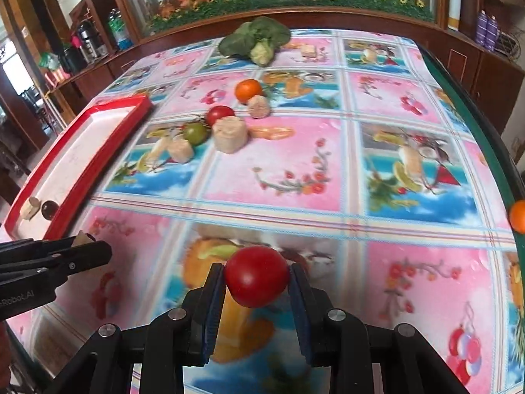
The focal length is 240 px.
Input: For a loop over y counting down from height-1 in top-left-origin pixel coordinates, which is reached first, the red tomato at pixel (256, 273) or the small orange at pixel (246, 88)?
Output: The red tomato
Input: Would it be a mistake to say the red tomato at pixel (256, 273) is farther from the camera than the small orange at pixel (246, 88)?
Output: Yes
Input: Compared with the small orange at pixel (246, 88), does the red tomato at pixel (256, 273) need the focus ring turned more toward infinity?
Output: No
